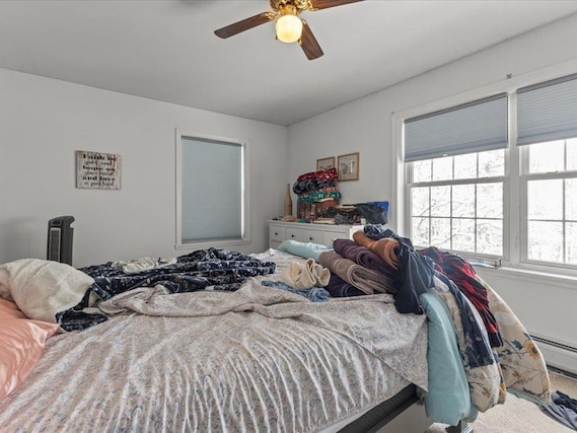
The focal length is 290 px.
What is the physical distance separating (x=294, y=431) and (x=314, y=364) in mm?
185

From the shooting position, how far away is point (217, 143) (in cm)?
397

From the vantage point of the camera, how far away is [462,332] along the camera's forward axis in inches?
48.4

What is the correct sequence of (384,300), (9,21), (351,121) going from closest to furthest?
(384,300)
(9,21)
(351,121)

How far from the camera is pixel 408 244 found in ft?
4.51

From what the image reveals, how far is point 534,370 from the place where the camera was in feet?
4.15

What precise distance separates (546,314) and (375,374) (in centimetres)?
198

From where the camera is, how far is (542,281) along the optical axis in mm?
2221

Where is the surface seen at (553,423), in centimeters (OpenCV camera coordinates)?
(142, 111, 161)

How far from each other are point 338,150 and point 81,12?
9.33 feet

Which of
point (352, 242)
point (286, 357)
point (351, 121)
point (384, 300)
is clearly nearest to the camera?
point (286, 357)

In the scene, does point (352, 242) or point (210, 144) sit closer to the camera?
point (352, 242)

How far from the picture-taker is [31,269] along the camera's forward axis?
1.11 meters

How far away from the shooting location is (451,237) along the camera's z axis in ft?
9.35

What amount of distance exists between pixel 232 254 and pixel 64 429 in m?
1.51

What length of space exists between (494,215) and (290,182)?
9.05 feet

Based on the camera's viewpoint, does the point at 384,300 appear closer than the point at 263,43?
Yes

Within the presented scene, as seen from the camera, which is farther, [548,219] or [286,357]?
[548,219]

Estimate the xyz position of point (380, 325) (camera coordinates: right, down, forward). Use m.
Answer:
(0.36, 0.42, 1.14)

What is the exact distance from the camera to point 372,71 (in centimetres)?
283

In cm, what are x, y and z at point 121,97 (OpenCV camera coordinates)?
(-188, -133, 316)

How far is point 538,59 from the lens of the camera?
223 cm

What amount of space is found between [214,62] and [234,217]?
6.90ft
